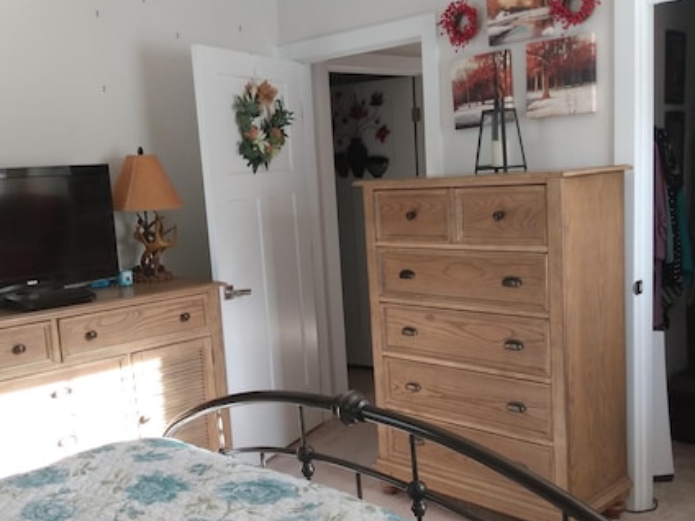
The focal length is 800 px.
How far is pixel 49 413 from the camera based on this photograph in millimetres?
2991

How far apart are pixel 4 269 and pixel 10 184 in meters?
0.33

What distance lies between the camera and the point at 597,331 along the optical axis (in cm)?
293

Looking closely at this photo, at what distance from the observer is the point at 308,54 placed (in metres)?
4.17

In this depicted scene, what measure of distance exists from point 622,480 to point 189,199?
94.2 inches

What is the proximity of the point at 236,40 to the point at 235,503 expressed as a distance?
3.00 metres

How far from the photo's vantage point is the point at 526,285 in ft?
9.21

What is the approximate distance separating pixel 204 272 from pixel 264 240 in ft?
1.30

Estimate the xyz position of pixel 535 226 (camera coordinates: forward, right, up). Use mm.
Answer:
(2754, 647, 115)

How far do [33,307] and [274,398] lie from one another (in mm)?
1409

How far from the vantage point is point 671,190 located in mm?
3722

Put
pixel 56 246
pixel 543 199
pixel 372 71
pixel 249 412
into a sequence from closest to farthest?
pixel 543 199 < pixel 56 246 < pixel 249 412 < pixel 372 71

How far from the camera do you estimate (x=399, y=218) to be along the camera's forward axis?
10.4 ft

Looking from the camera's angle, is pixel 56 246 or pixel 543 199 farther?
pixel 56 246

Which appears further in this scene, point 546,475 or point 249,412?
point 249,412

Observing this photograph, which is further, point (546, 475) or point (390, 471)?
point (390, 471)

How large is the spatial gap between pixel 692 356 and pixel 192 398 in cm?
255

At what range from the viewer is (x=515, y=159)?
3313mm

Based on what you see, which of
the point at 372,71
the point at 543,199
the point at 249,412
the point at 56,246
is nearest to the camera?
the point at 543,199

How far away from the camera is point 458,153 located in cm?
354

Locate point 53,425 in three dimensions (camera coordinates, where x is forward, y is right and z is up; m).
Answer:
(3.01, -1.12, -0.63)

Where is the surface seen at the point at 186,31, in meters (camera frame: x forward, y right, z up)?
(3.97, -0.79, 1.11)

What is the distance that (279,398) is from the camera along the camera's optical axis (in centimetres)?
199
